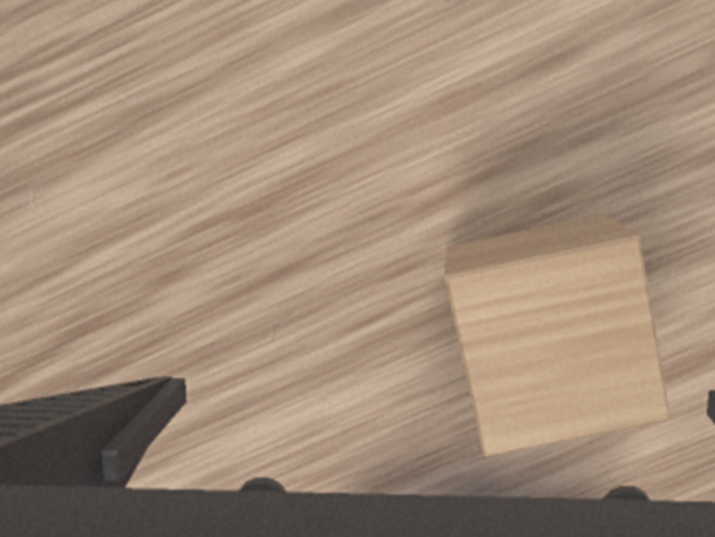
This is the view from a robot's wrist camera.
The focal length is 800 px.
Operator: Along the tool's pointing axis, how far past the tip is the cube @ x=556, y=334? Tell me briefly.
Robot: The cube @ x=556, y=334 is 0.082 m ahead.
Operator: For the next grasp on the cube @ x=556, y=334, shift left or shift right? Tell me briefly.
Robot: Right, as far as I can tell.
